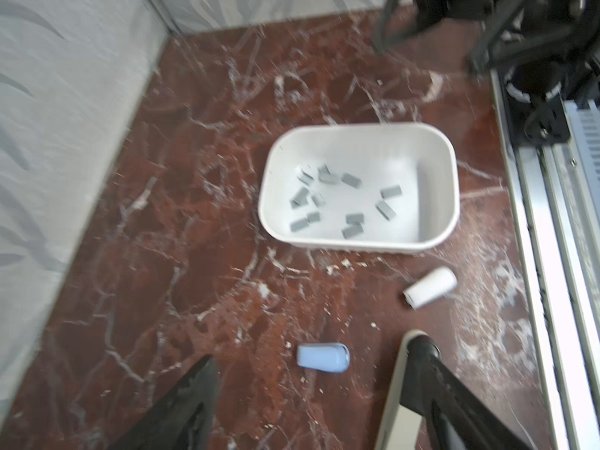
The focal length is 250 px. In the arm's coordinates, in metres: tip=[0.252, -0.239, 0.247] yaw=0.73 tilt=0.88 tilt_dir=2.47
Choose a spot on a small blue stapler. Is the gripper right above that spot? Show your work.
Small blue stapler: at (322, 357)
Going straight down, the gripper lands at: (356, 345)
Offset right in the image ≈ -0.037 m
Offset up in the image ≈ -0.010 m
Image right, in the arm's axes = (cos(yaw), sin(yaw)) = (cos(0.73), sin(0.73)) = (0.745, 0.667)
Image up, in the arm's axes = (-sin(yaw), cos(yaw)) = (-0.667, 0.745)
Move = offset right × image right + offset up × image up = -0.037 × (0.745, 0.667) + (-0.010) × (-0.667, 0.745) = (-0.021, -0.032) m
Goal = tip + move = (0.252, -0.239) + (-0.021, -0.032) = (0.231, -0.271) m
Length of the move = √((-0.021)² + (-0.032)²) = 0.038 m
Lined up (within 0.02 m)? 0.038 ≥ 0.02, so no
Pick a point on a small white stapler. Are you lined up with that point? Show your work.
Small white stapler: at (429, 287)
Going straight down, the gripper lands at: (356, 345)
Offset right in the image ≈ 0.091 m
Offset up in the image ≈ 0.058 m
Image right, in the arm's axes = (cos(yaw), sin(yaw)) = (cos(0.73), sin(0.73)) = (0.745, 0.667)
Image up, in the arm's axes = (-sin(yaw), cos(yaw)) = (-0.667, 0.745)
Move = offset right × image right + offset up × image up = 0.091 × (0.745, 0.667) + 0.058 × (-0.667, 0.745) = (0.029, 0.104) m
Goal = tip + move = (0.252, -0.239) + (0.029, 0.104) = (0.281, -0.135) m
Length of the move = √(0.029² + 0.104²) = 0.108 m
Lined up (within 0.02 m)? 0.108 ≥ 0.02, so no
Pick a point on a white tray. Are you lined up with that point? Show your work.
White tray: at (358, 130)
Going straight down, the gripper lands at: (356, 345)
Offset right in the image ≈ 0.024 m
Offset up in the image ≈ 0.261 m
Image right, in the arm's axes = (cos(yaw), sin(yaw)) = (cos(0.73), sin(0.73)) = (0.745, 0.667)
Image up, in the arm's axes = (-sin(yaw), cos(yaw)) = (-0.667, 0.745)
Move = offset right × image right + offset up × image up = 0.024 × (0.745, 0.667) + 0.261 × (-0.667, 0.745) = (-0.156, 0.210) m
Goal = tip + move = (0.252, -0.239) + (-0.156, 0.210) = (0.096, -0.029) m
Length of the move = √((-0.156)² + 0.210²) = 0.262 m
Lined up (within 0.02 m)? 0.262 ≥ 0.02, so no
